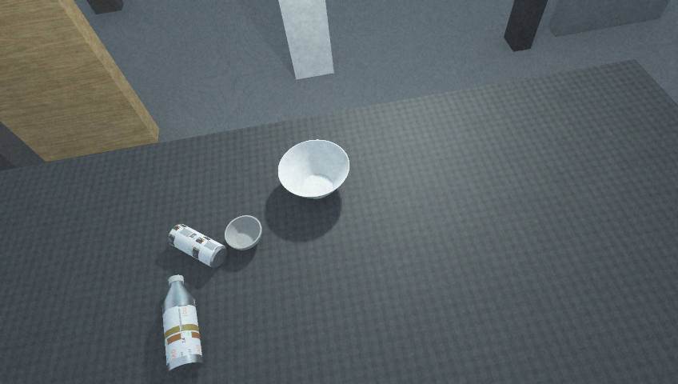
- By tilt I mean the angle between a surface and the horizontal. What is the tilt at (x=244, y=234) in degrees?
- 1 deg.
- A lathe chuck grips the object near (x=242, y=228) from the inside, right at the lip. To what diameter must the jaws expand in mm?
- 79 millimetres.
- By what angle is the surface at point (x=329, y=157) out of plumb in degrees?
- 31 deg.
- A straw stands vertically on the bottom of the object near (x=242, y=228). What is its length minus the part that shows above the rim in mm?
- 31 millimetres.
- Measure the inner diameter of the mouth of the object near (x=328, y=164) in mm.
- 167 millimetres.
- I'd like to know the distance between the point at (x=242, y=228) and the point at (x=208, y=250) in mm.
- 102 millimetres.
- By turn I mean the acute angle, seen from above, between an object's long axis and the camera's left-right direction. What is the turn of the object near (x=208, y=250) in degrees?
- 29 deg.
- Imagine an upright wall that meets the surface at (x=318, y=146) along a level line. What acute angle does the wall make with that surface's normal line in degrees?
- 62 deg.
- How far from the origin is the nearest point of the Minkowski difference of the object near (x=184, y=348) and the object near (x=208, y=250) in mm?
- 47 millimetres.
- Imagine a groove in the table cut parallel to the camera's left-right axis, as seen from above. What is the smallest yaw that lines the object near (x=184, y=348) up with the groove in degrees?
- 71 deg.
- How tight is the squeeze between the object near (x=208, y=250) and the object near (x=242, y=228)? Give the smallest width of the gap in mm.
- 9 millimetres.
